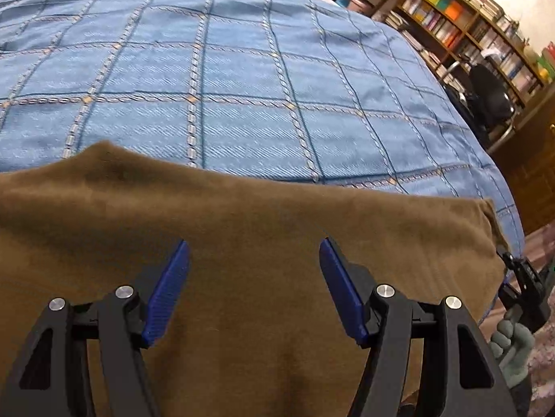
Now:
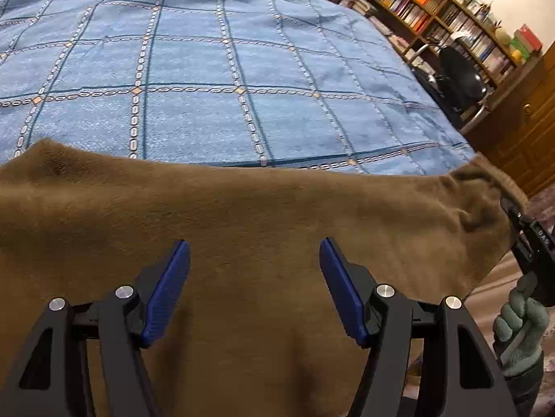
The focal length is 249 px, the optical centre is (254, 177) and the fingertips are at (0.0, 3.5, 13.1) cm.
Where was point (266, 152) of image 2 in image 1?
[317, 168]
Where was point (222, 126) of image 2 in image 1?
[276, 140]
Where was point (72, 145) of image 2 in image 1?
[130, 149]
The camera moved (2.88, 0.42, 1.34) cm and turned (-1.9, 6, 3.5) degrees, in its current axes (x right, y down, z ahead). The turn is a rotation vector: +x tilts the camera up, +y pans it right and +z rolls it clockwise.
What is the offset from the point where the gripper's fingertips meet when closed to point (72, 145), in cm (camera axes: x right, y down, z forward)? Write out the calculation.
Same point in image 1: (130, 149)
Lens distortion: too large to triangulate
Depth ≈ 19.5 cm
Right of the camera ≈ -17.9 cm
Down from the camera ≈ -3.2 cm
Offset = (right, down, depth) - fingertips = (-17.9, -3.2, 19.5) - (0.0, 3.5, 13.1) = (-17.9, -6.7, 6.4) cm
If I closed now, would that point be between the fingertips? no
